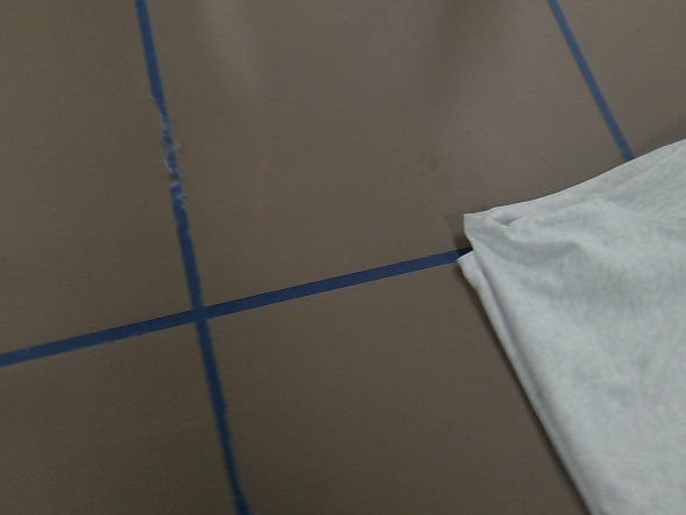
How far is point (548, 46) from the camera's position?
518mm

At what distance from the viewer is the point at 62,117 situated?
469mm

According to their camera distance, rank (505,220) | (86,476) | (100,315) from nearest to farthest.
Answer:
(86,476) < (100,315) < (505,220)

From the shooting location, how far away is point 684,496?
39.1 centimetres

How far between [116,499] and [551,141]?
0.458 metres

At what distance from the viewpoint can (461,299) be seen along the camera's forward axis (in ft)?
1.419

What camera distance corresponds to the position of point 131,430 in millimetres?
391

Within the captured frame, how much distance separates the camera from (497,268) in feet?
1.432

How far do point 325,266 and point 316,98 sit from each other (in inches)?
6.33

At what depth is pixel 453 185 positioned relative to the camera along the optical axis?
0.465 metres

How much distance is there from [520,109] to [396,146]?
0.123 meters

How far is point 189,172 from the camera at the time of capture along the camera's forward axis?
45.8cm

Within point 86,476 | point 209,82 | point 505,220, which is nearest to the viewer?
point 86,476

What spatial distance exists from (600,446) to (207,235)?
0.349 m

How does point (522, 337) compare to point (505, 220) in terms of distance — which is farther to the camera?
point (505, 220)

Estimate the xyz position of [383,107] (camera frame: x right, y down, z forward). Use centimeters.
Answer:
(3.7, -13.7, 48.7)

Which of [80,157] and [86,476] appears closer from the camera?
[86,476]

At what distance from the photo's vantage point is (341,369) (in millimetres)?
411

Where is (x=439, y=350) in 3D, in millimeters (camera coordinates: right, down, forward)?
(76, 73, 418)

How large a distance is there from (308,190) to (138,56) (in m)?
0.206

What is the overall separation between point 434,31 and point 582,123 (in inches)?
6.47

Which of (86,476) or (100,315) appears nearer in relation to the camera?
(86,476)

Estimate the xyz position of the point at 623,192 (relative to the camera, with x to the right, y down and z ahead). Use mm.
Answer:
(246, -57, 467)
